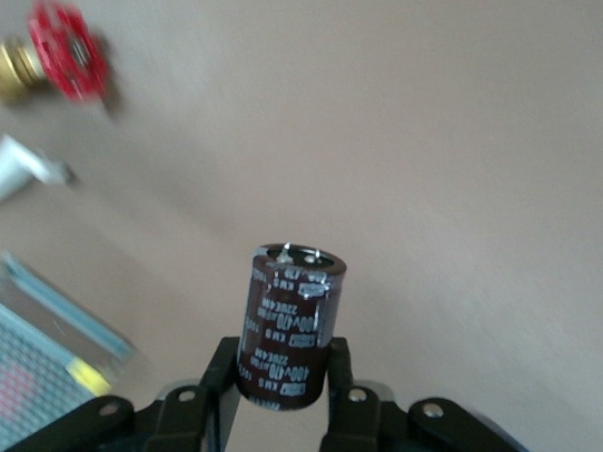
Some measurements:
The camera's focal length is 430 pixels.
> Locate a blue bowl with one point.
not in the image
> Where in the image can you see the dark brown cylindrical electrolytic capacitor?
289,327
